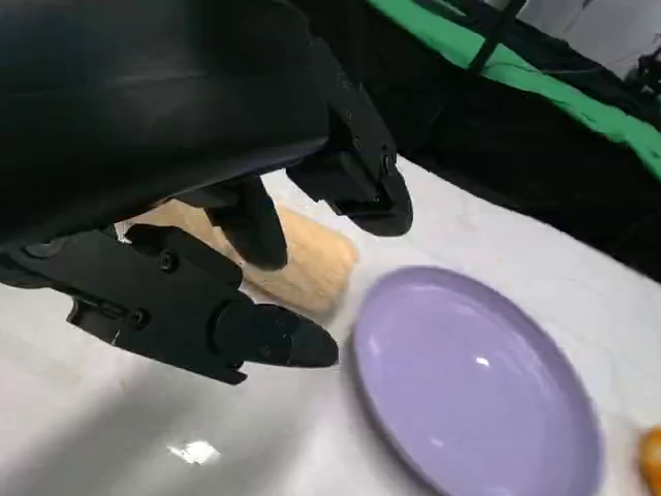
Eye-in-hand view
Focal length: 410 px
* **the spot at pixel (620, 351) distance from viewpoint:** 393 millimetres.
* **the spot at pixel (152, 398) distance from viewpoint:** 223 millimetres.
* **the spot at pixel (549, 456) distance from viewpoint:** 272 millimetres.
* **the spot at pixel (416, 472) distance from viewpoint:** 236 millimetres.
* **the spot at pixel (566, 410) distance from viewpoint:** 304 millimetres.
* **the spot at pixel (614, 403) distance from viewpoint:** 337 millimetres.
